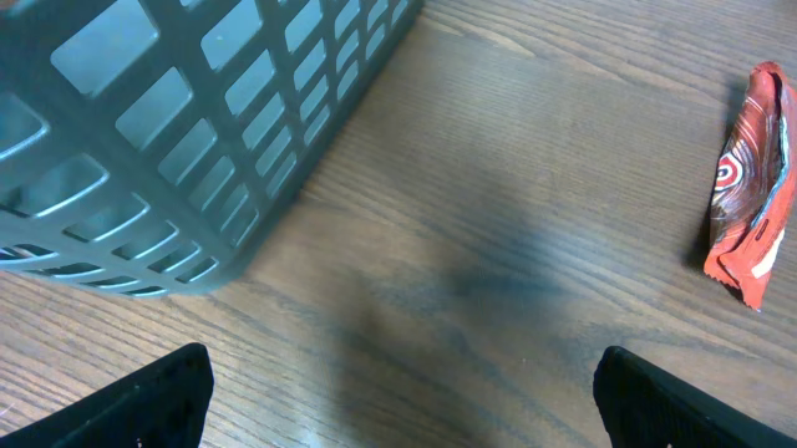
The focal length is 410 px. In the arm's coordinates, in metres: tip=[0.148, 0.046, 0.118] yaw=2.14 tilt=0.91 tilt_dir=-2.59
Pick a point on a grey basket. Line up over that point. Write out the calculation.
Grey basket: at (145, 85)
Where the gripper would land: (393, 398)
Error right in the picture ~ -0.067 m
Error up in the picture ~ 0.066 m
Picture right, in the arm's axes = (cos(yaw), sin(yaw)) = (cos(2.14), sin(2.14)) = (-0.539, 0.842)
Picture up, in the arm's axes = (-sin(yaw), cos(yaw)) = (-0.842, -0.539)
Move = error right * picture right + error up * picture up = -0.067 * (-0.539, 0.842) + 0.066 * (-0.842, -0.539) = (-0.019, -0.092) m
New position = tip + move = (0.148, 0.046) + (-0.019, -0.092) = (0.129, -0.046) m
Length of the move = sqrt((-0.019)**2 + (-0.092)**2) = 0.094 m
Lined up before moving (within 0.02 m)? 0.094 >= 0.02, so no
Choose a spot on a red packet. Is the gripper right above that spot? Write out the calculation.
Red packet: at (756, 174)
Where the gripper would land: (393, 398)
Error right in the picture ~ 0.220 m
Error up in the picture ~ 0.124 m
Picture right, in the arm's axes = (cos(yaw), sin(yaw)) = (cos(2.14), sin(2.14)) = (-0.539, 0.842)
Picture up, in the arm's axes = (-sin(yaw), cos(yaw)) = (-0.842, -0.539)
Move = error right * picture right + error up * picture up = 0.220 * (-0.539, 0.842) + 0.124 * (-0.842, -0.539) = (-0.223, 0.118) m
New position = tip + move = (0.148, 0.046) + (-0.223, 0.118) = (-0.075, 0.164) m
Length of the move = sqrt((-0.223)**2 + 0.118**2) = 0.252 m
Lined up (within 0.02 m)? 0.252 >= 0.02, so no
